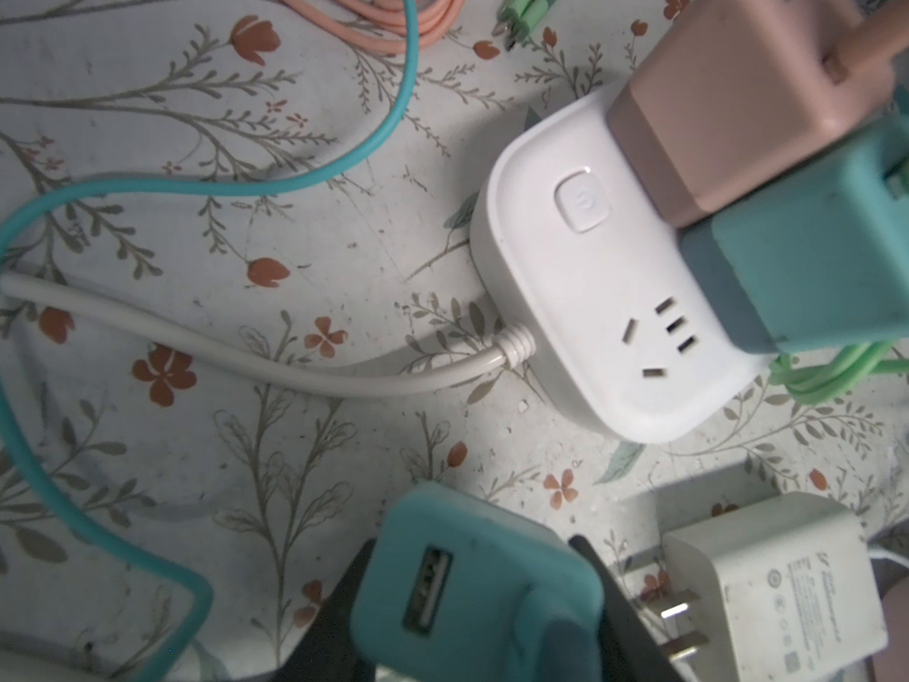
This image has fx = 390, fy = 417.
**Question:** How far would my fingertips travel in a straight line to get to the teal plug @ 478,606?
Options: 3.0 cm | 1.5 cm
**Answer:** 3.0 cm

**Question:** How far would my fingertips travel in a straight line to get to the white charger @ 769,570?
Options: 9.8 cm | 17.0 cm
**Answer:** 9.8 cm

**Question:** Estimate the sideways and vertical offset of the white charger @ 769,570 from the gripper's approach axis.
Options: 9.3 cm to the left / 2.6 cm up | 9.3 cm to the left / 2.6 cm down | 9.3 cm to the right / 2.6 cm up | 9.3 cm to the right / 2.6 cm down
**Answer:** 9.3 cm to the right / 2.6 cm down

